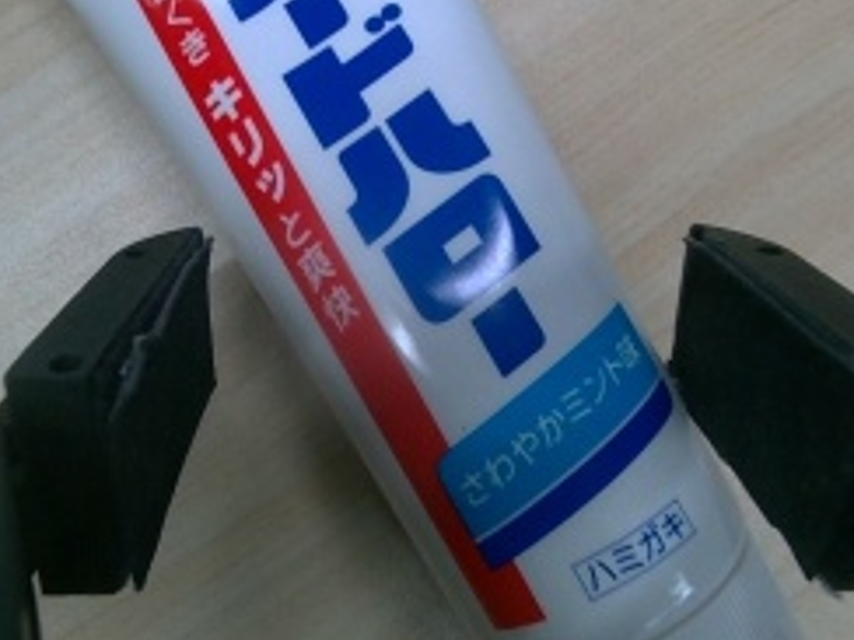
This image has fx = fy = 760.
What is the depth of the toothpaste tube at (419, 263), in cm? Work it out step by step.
Real size ~ 4.3 cm
Opposite edges: (295, 345), (561, 171)
Apparent size = sqrt((561 - 295)**2 + (345 - 171)**2) = 318 px
Depth = focal length * real size / apparent size = 760 * 4.3 / 318 = 10.3 cm
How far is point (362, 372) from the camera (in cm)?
9.8
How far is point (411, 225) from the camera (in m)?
0.097
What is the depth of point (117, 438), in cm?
6.7
